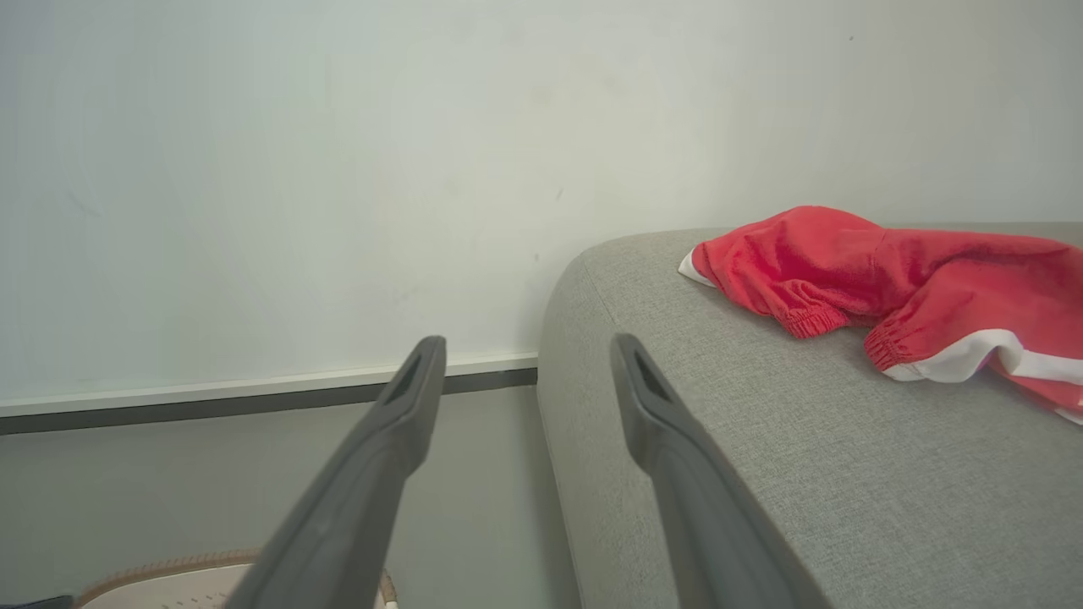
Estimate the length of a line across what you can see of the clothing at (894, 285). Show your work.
True size ≈ 8.7 cm
Edges: (875, 366), (907, 230)
Size in the image = sqrt((907 - 875)^2 + (366 - 230)^2) = 140 px
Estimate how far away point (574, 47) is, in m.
0.461
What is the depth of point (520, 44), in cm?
45.1
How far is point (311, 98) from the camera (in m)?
0.446
